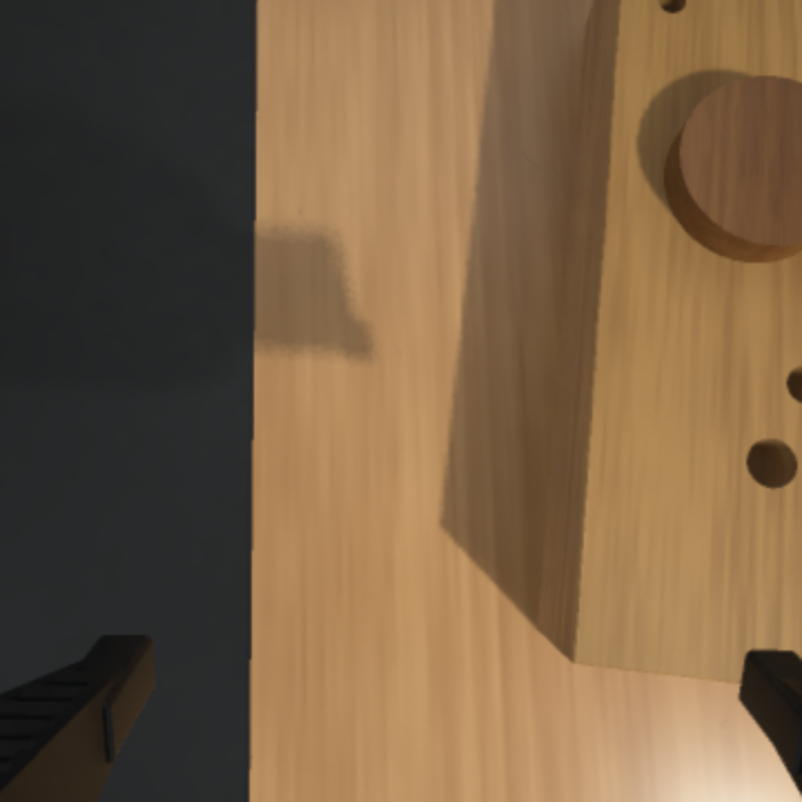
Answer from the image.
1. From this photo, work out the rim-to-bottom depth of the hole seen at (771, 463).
~1.2 cm
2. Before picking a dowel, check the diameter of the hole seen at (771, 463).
~1.3 cm
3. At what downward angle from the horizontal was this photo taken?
~80°
